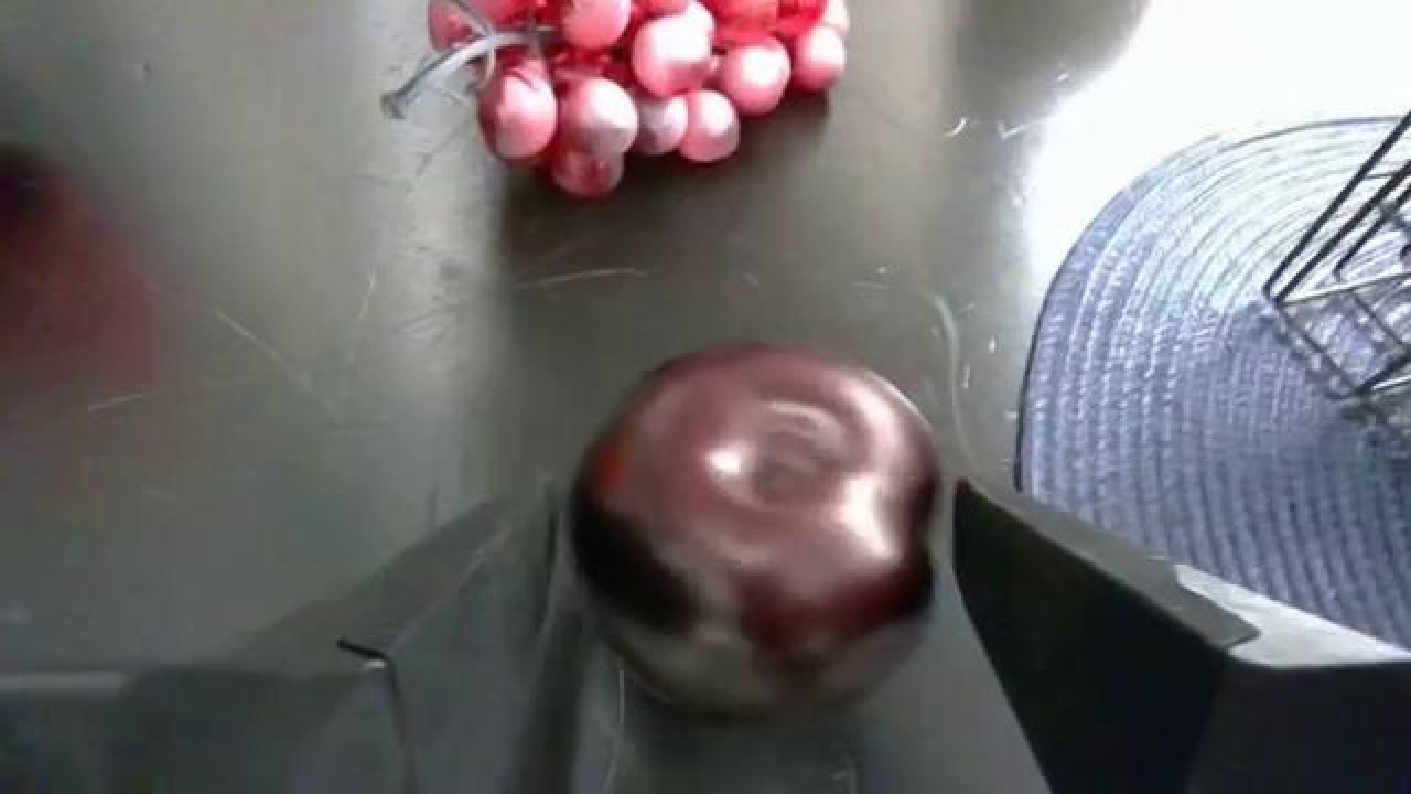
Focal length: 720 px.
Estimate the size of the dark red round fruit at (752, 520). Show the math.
True span ≈ 5.3 cm
Edges: (742, 712), (762, 347)
Span in pixels = √((762 - 742)² + (712 - 347)²) = 366 px
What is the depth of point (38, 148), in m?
0.186
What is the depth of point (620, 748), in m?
0.121
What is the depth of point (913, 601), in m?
0.099
